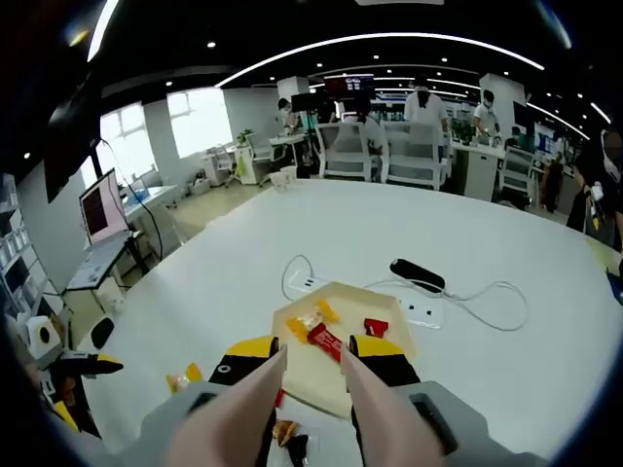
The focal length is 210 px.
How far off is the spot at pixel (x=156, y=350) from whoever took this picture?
10.5 inches

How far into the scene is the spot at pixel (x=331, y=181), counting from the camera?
35.4 inches

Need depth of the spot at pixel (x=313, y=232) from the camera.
21.8 inches

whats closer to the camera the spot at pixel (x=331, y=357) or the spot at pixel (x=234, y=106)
the spot at pixel (x=331, y=357)

